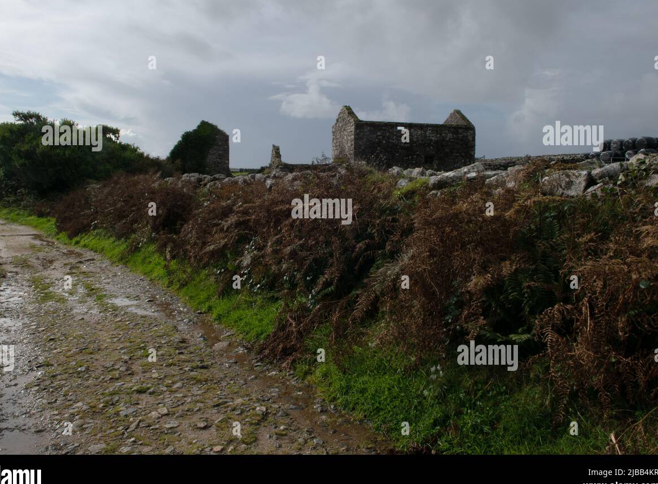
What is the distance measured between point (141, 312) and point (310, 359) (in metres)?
4.09

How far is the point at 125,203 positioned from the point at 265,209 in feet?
30.2

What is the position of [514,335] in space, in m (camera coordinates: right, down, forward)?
(1.69, 0.85, 4.49)

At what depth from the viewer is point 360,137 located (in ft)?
60.3

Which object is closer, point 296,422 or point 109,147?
point 296,422

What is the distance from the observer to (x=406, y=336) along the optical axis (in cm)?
508

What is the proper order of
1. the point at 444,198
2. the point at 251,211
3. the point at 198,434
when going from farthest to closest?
the point at 251,211 → the point at 444,198 → the point at 198,434

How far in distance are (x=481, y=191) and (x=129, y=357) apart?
500 cm

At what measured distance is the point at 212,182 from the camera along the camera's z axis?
15066mm

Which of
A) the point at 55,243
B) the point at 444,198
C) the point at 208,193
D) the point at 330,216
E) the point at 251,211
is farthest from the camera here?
the point at 55,243

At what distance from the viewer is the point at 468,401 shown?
14.8ft

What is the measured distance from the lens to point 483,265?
4.88 m

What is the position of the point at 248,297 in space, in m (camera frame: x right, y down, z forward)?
(-1.31, 0.91, 7.95)

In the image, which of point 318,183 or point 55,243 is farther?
point 55,243

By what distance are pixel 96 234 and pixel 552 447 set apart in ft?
52.4

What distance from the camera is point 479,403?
444 cm

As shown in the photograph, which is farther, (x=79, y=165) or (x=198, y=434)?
(x=79, y=165)

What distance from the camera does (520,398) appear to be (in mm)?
4345

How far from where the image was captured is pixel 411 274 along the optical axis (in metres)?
5.12

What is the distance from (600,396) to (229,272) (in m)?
6.25

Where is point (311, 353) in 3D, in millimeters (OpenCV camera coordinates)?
(-219, 1369, 6043)

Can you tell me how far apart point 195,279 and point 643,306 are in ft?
25.3

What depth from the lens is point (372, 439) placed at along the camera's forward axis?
4.55 metres
